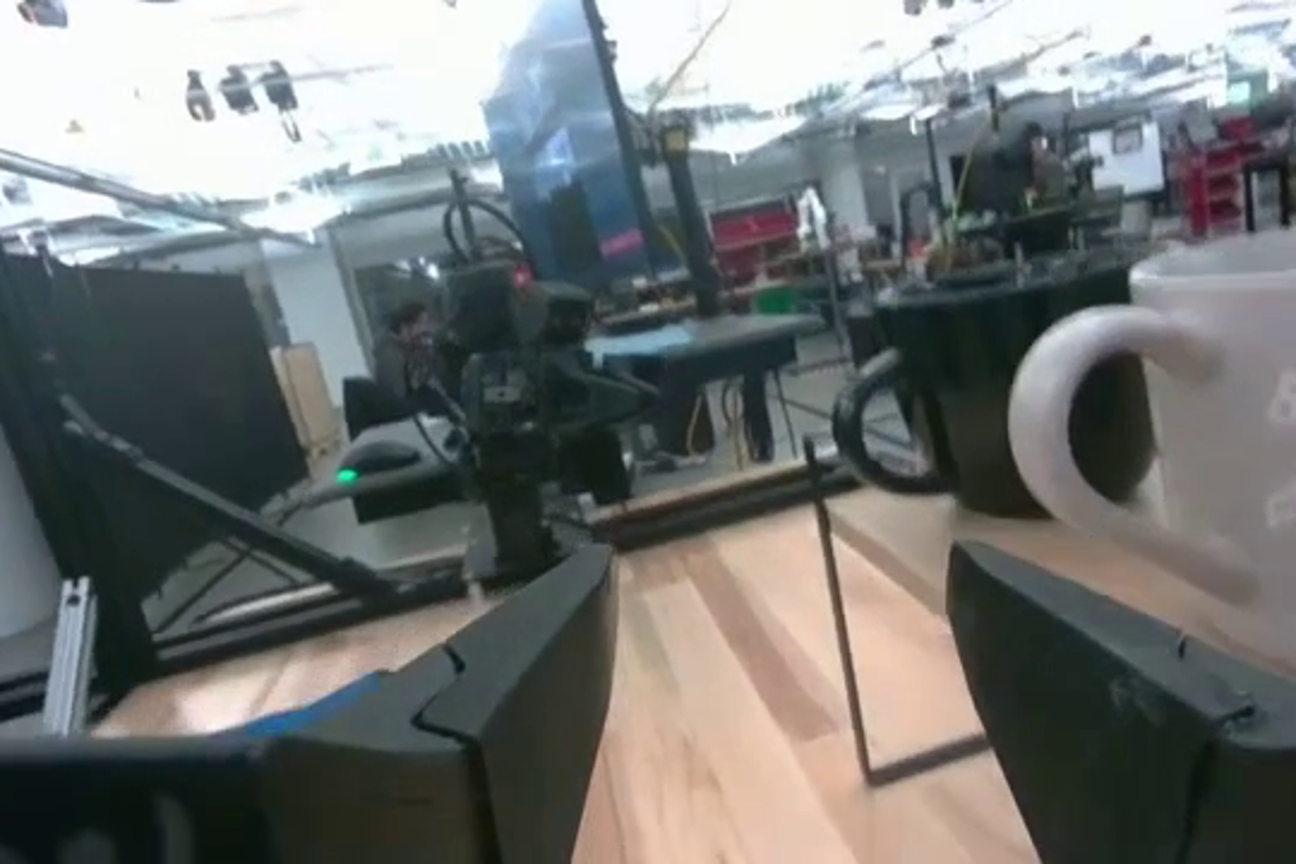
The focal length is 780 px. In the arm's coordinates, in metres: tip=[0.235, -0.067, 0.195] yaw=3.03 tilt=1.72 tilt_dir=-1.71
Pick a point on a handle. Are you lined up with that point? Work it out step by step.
Handle: at (1107, 332)
Going straight down, the gripper lands: below the picture
Error right in the picture ≈ 0.077 m
Error up in the picture ≈ 0.061 m
Picture right, in the arm's axes = (cos(yaw), sin(yaw)) = (cos(3.03), sin(3.03)) = (-0.994, 0.111)
Picture up, in the arm's axes = (-sin(yaw), cos(yaw)) = (-0.111, -0.994)
Move = error right · picture right + error up · picture up = 0.077 · (-0.994, 0.111) + 0.061 · (-0.111, -0.994) = (-0.083, -0.052) m
New position = tip + move = (0.235, -0.067) + (-0.083, -0.052) = (0.152, -0.119) m
Distance to move = √((-0.083)² + (-0.052)²) = 0.098 m
Lined up (within 0.02 m)? 0.098 ≥ 0.02, so no
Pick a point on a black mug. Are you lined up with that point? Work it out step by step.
Black mug: at (958, 332)
Going straight down, the gripper lands: below the picture
Error right in the picture ≈ 0.079 m
Error up in the picture ≈ 0.169 m
Picture right, in the arm's axes = (cos(yaw), sin(yaw)) = (cos(3.03), sin(3.03)) = (-0.994, 0.111)
Picture up, in the arm's axes = (-sin(yaw), cos(yaw)) = (-0.111, -0.994)
Move = error right · picture right + error up · picture up = 0.079 · (-0.994, 0.111) + 0.169 · (-0.111, -0.994) = (-0.097, -0.159) m
New position = tip + move = (0.235, -0.067) + (-0.097, -0.159) = (0.138, -0.226) m
Distance to move = √((-0.097)² + (-0.159)²) = 0.186 m
Lined up (within 0.02 m)? 0.186 ≥ 0.02, so no
